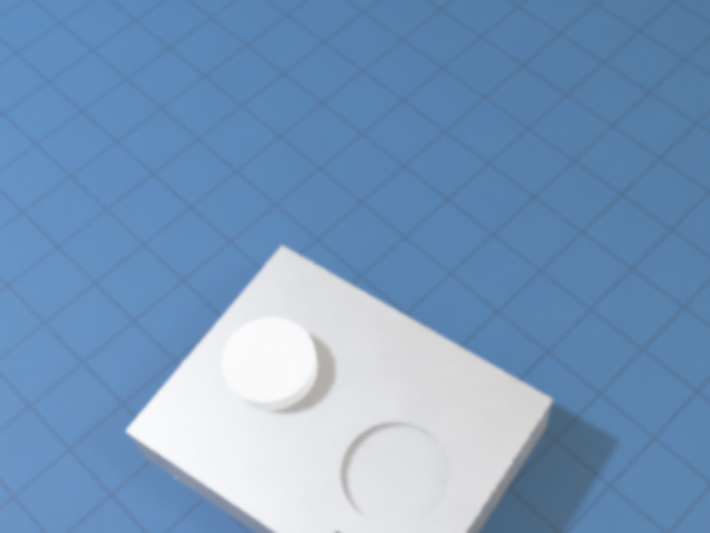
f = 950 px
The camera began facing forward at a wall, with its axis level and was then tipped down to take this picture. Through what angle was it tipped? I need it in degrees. 58 deg
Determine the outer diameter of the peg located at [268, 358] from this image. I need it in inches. 1.8 in
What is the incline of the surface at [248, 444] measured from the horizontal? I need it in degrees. 0 deg
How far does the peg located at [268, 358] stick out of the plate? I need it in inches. 0.4 in
